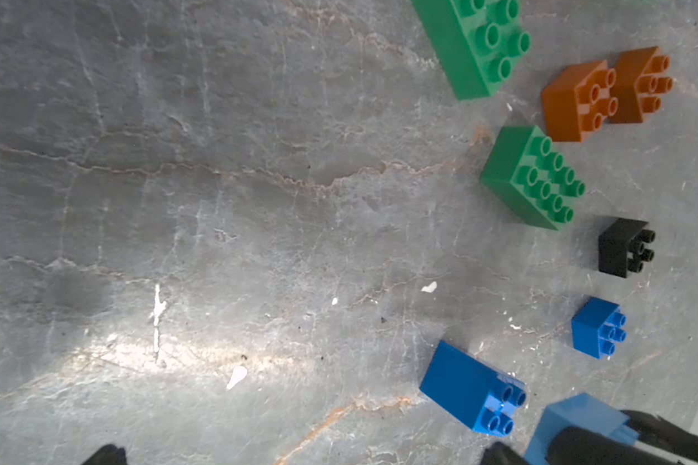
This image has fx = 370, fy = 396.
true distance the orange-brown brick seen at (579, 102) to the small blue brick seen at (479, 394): 6.3 in
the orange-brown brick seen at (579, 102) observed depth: 8.2 in
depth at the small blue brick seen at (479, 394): 7.7 in
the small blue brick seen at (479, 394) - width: 1.2 in
